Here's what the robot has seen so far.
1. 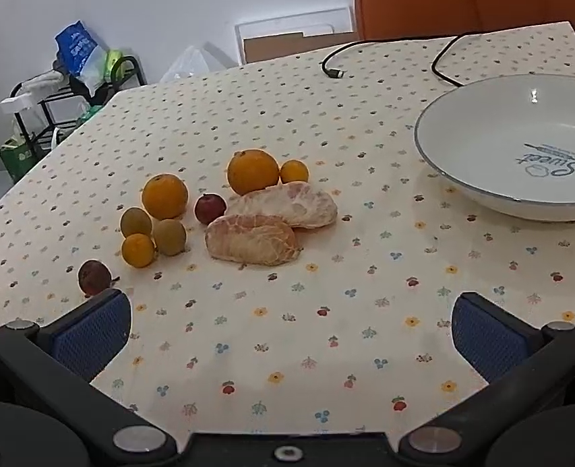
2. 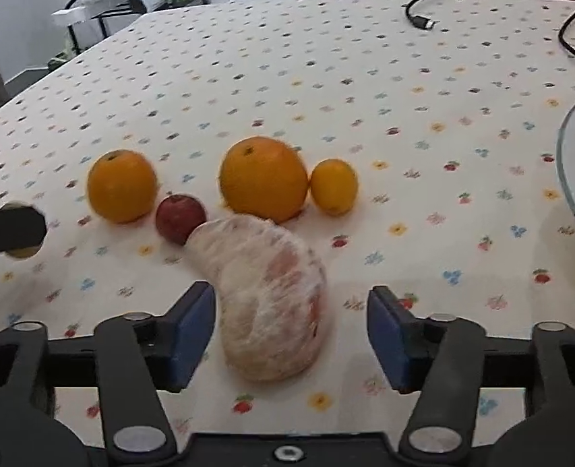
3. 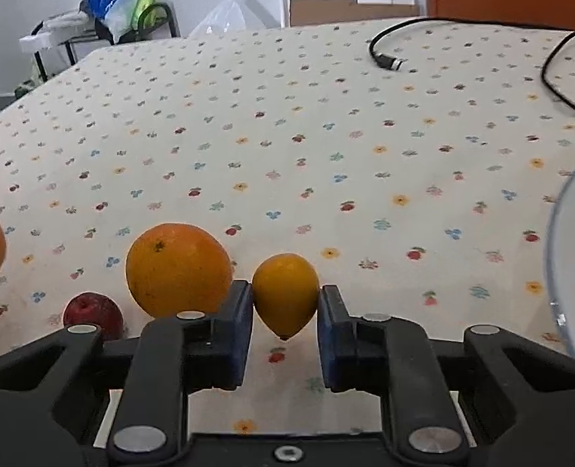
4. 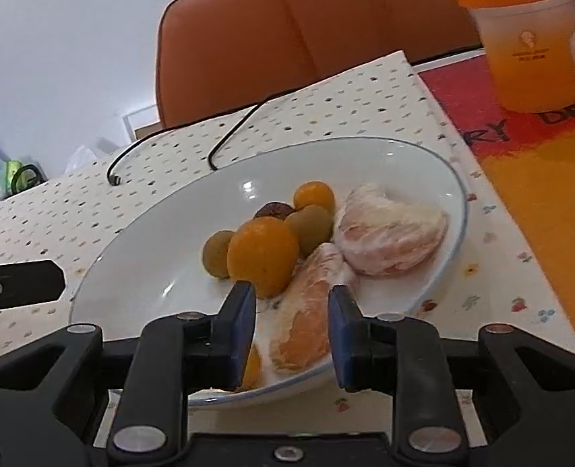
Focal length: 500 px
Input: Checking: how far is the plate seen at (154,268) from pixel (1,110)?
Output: 78.8 in.
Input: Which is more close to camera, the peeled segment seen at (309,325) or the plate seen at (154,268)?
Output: The peeled segment.
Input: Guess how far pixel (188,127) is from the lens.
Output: 23.5 in.
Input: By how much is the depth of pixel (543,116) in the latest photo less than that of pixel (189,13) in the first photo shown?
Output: 61.5 in.
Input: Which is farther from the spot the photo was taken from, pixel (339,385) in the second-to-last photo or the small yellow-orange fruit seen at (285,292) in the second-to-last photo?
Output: The small yellow-orange fruit seen at (285,292) in the second-to-last photo.
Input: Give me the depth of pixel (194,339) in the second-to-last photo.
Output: 3.9 in.
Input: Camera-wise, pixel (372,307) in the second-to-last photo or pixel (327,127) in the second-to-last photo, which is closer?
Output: Pixel (372,307) in the second-to-last photo.
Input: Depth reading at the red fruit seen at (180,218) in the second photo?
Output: 9.1 in.
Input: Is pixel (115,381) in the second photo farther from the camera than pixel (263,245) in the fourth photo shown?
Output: No.
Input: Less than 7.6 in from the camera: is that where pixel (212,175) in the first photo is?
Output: No.
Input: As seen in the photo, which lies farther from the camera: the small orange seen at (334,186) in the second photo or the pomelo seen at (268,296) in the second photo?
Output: The small orange.
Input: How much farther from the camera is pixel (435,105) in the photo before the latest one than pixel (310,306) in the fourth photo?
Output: 4.2 in.
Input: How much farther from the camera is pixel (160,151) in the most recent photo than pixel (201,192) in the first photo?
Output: 4.3 in.
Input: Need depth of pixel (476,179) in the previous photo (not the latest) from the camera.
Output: 9.8 in.
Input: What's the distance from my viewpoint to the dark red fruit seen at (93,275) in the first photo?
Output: 13.7 in.
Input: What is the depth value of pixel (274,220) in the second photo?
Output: 9.3 in.
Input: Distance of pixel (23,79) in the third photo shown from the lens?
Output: 91.9 in.
